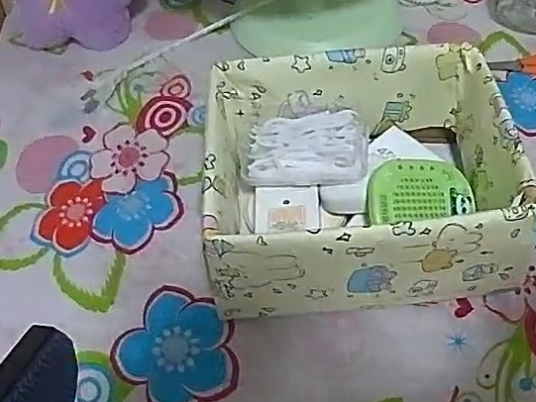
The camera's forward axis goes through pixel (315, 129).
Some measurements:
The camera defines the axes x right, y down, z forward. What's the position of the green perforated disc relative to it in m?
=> [0.063, 0.026, 0.405]
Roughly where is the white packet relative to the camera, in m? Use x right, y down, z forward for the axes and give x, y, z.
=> [-0.013, -0.008, 0.415]
